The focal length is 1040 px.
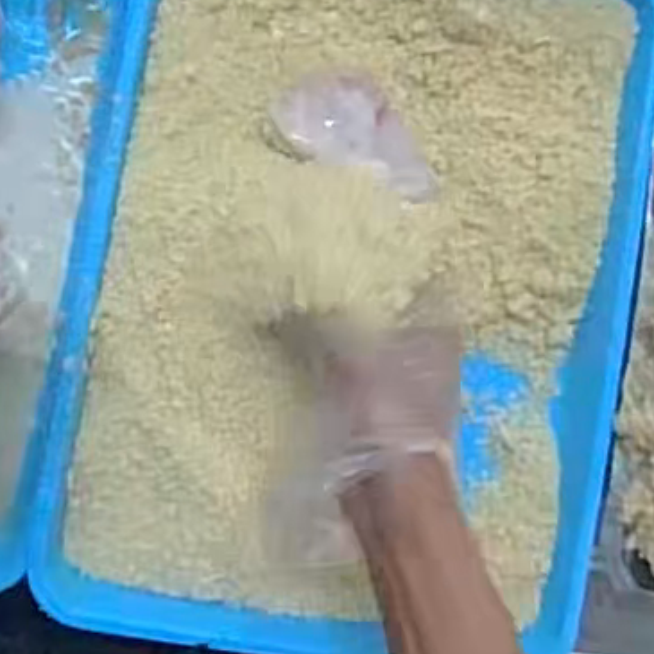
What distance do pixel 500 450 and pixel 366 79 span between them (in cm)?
23.1

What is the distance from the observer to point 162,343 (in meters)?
0.56

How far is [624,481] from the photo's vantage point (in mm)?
607

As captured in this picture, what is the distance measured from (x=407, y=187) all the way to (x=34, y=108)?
0.22 metres

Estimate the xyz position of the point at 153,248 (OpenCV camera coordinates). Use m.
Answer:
(-0.093, -0.043, 0.554)

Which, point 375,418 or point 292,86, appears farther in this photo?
point 292,86

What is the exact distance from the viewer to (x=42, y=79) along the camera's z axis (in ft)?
1.90

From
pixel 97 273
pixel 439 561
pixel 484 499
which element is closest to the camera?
pixel 439 561

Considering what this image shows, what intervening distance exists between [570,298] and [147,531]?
0.28m

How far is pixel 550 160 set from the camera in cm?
60.9

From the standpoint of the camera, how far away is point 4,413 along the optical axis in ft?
1.97

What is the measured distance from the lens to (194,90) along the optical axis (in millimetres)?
563

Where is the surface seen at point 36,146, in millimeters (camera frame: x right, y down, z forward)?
(-167, -104, 587)

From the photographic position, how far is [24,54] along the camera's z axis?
57.1cm

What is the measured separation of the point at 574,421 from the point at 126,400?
0.26 m

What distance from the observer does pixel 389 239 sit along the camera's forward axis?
54.7cm

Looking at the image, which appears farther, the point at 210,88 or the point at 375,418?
the point at 210,88

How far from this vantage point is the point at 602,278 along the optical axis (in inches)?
24.07

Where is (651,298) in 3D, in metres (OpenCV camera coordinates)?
(0.182, -0.018, 0.595)

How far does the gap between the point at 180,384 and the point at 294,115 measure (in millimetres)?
159

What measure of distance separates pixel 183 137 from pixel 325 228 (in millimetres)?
96

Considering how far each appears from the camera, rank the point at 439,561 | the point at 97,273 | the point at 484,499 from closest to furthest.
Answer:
the point at 439,561, the point at 97,273, the point at 484,499
